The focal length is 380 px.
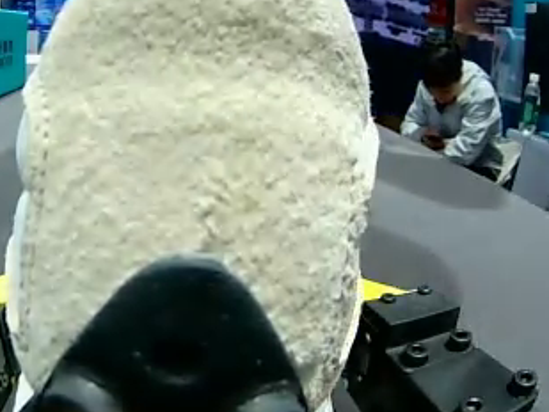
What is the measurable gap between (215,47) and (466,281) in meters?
0.19

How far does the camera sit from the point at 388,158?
399mm

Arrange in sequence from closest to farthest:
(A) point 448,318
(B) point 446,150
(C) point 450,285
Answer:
(A) point 448,318, (C) point 450,285, (B) point 446,150

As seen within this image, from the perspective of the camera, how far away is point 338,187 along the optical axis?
0.212ft

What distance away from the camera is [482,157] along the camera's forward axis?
1.50 metres

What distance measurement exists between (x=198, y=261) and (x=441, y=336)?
0.06 meters

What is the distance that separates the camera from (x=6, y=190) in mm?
201

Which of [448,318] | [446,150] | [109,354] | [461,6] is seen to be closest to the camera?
[109,354]

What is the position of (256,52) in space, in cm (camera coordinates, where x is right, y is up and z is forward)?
(-0.2, 2.5, 5.8)

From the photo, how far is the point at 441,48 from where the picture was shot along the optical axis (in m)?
1.36

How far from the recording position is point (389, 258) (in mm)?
206

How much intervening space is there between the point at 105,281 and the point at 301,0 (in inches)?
2.25

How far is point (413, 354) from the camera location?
0.07 metres

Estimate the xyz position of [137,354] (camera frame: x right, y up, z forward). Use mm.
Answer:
(-19, -23, 50)

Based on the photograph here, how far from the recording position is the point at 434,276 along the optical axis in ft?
0.63

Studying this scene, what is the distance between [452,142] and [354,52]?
5.371 feet

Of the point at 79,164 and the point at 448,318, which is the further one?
the point at 448,318

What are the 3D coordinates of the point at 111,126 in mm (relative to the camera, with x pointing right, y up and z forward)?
(-25, 12, 53)

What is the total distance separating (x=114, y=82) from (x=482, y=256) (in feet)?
0.77

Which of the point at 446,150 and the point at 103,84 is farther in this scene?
the point at 446,150

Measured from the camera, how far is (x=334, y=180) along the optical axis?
0.210 feet

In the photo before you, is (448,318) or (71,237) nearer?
(71,237)
